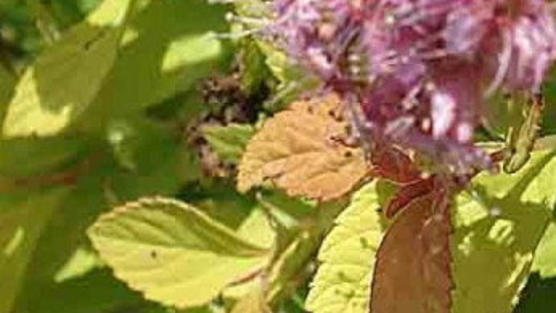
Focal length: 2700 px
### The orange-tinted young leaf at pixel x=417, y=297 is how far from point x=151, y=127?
Around 5.3 inches, point to point.

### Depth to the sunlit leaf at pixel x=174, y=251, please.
Roughly 14.6 inches.

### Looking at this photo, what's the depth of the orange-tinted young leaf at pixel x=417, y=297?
11.5 inches from the camera.

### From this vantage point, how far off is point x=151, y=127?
The camera is 16.5 inches from point x=151, y=127.

